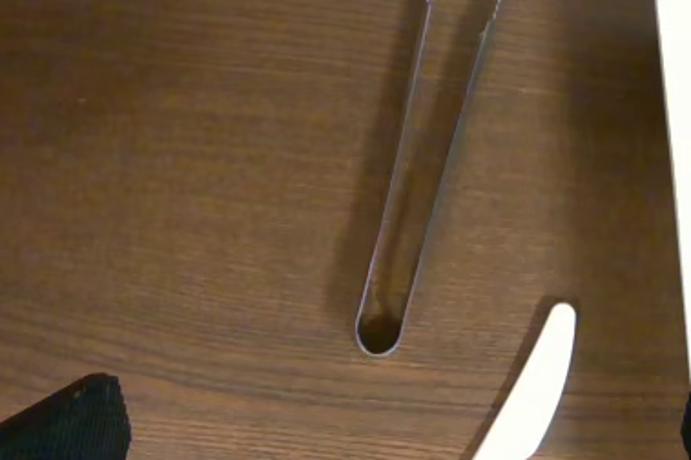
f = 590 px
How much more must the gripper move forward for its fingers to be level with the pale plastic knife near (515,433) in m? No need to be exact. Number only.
0.13
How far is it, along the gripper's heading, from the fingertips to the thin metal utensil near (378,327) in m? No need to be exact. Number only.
0.16
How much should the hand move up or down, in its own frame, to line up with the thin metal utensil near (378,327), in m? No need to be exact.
down 0.11
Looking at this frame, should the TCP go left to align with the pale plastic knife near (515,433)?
No
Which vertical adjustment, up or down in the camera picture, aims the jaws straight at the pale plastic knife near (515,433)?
down
